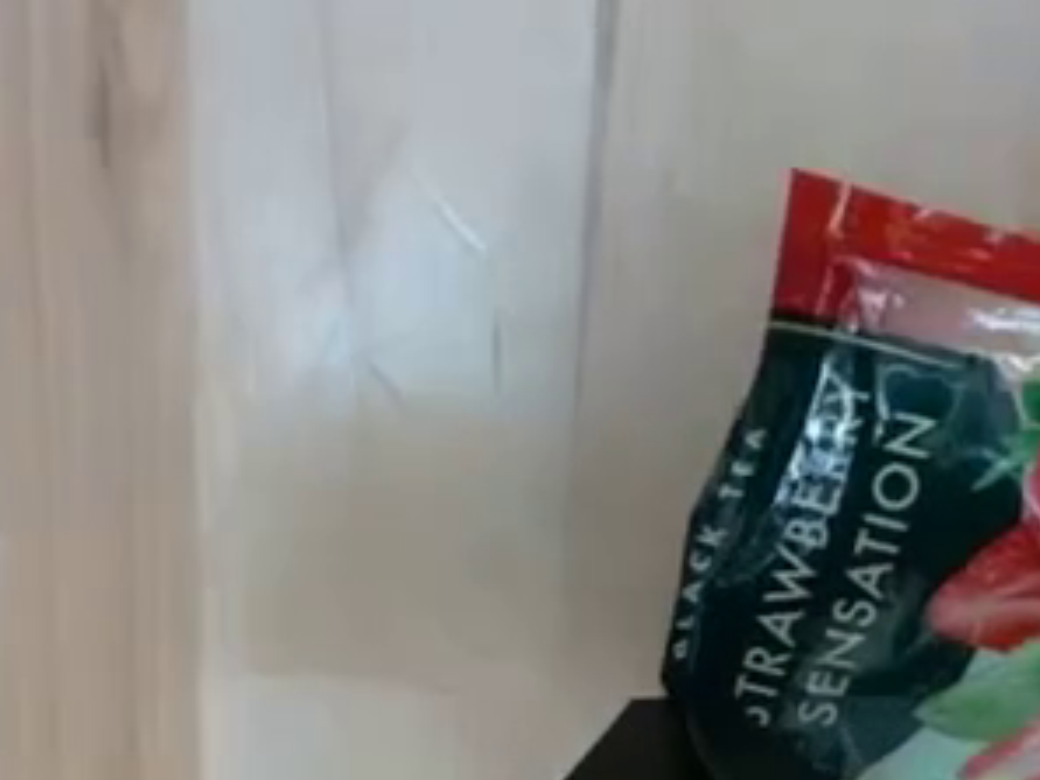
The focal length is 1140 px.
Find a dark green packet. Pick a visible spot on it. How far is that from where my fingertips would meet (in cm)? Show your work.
Where the fingertips would meet: at (686, 755), depth ≈ 11.0 cm
Dark green packet: at (849, 508), depth ≈ 10.3 cm
Forward = object depth - fingertip depth = 10.3 - 11.0 = -0.7 cm
Right of the fingertips ≈ 1.4 cm
Down from the fingertips ≈ -2.3 cm
Distance = √(forward² + right² + down²) = √((-0.7)² + 1.4² + (-2.3)²) = 2.8 cm
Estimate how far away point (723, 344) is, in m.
0.116
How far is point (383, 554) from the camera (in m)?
0.127
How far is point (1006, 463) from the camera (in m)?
0.101
